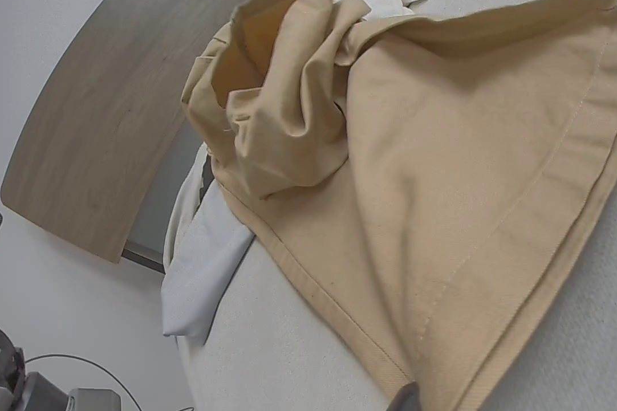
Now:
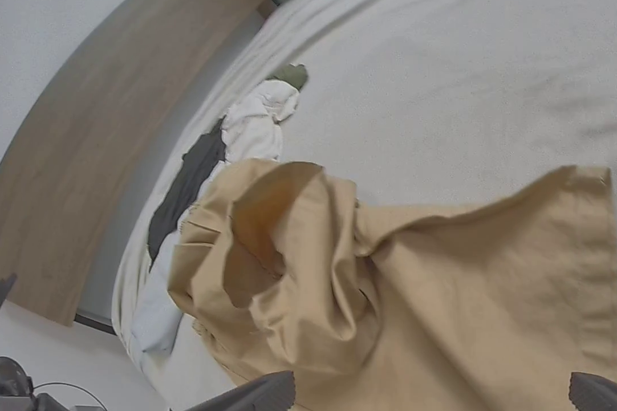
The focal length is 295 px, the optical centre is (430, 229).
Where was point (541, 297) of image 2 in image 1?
moved
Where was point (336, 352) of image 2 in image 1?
moved
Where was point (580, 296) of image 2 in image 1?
moved
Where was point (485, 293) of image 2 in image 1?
moved
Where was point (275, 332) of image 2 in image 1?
moved
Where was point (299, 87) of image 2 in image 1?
out of view
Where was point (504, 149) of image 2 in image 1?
out of view
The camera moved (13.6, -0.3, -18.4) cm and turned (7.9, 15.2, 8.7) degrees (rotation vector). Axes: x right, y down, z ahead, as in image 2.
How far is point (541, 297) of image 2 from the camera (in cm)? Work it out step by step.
Match in image 1: it moved, so can't triangulate
Estimated depth ≈ 18.2 cm
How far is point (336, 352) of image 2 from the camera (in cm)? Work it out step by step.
Match in image 1: it moved, so can't triangulate
Estimated depth ≈ 17.9 cm
